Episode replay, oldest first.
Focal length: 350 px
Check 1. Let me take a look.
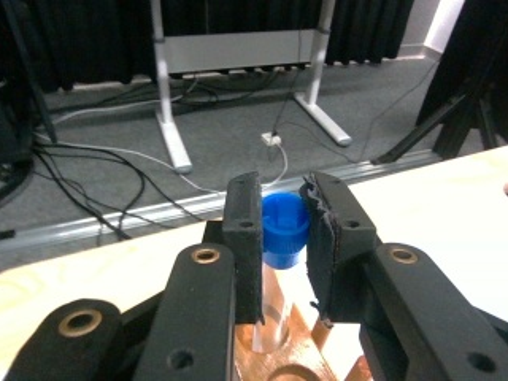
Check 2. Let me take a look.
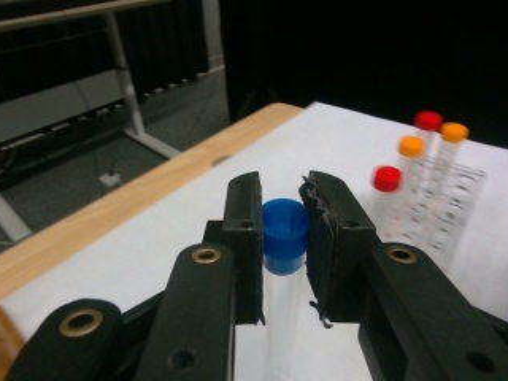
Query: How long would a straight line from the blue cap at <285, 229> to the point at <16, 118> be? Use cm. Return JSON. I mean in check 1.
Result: {"value_cm": 147}
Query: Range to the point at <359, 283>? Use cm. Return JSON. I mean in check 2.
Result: {"value_cm": 8}
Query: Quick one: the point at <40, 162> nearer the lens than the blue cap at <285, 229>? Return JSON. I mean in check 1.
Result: {"value": false}
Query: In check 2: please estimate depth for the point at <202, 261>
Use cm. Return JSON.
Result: {"value_cm": 7}
